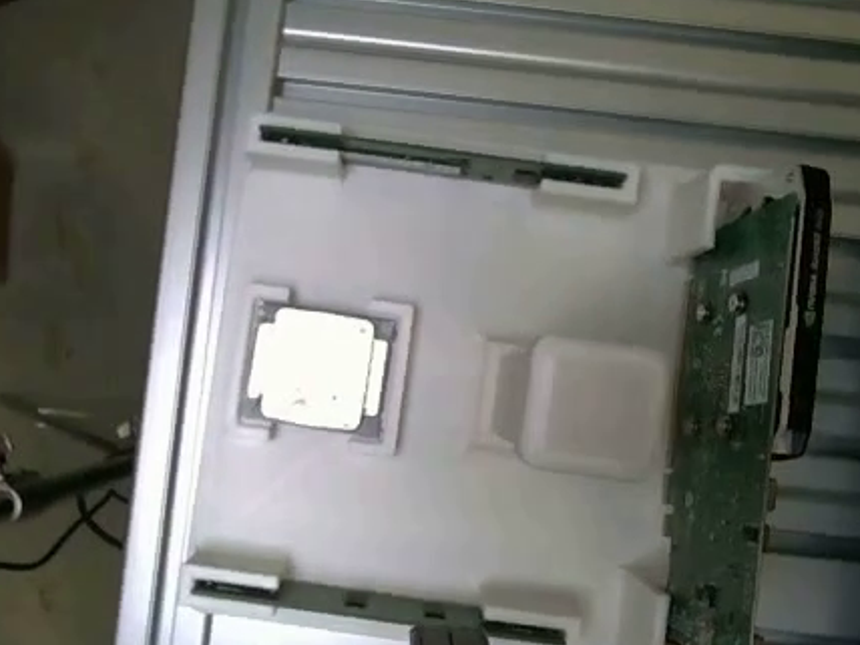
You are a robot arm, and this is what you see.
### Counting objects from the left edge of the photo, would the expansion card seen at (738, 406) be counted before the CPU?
No.

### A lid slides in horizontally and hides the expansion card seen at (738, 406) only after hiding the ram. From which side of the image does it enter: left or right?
Left.

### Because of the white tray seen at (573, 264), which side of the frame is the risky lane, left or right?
Right.

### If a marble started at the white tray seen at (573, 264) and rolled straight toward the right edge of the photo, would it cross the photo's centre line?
No.

